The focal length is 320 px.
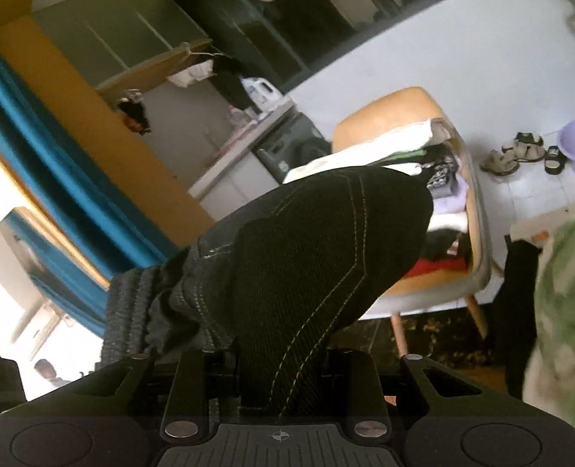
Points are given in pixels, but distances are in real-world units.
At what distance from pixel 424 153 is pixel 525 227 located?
12.63 inches

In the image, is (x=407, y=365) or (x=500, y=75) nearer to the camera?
(x=407, y=365)

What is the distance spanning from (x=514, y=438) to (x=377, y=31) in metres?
2.335

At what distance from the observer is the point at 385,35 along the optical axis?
176.5cm

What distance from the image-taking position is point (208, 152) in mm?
2328

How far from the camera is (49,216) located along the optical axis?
4.125ft

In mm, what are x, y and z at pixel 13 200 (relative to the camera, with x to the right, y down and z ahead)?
(-1452, -210, 1233)

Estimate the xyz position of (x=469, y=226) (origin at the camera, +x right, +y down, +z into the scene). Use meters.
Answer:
(0.459, -0.025, 0.713)

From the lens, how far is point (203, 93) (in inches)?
95.16

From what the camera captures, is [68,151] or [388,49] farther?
[388,49]

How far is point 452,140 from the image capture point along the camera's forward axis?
2.714ft

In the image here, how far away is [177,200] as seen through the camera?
1.361 m

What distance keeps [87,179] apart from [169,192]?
1.367ft

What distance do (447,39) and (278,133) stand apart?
132.0 centimetres

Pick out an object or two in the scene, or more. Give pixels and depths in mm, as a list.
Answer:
- chair (441, 277): 785 mm

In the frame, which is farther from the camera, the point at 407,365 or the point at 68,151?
the point at 68,151

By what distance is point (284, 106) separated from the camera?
7.524ft

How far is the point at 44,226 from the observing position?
134.5 cm
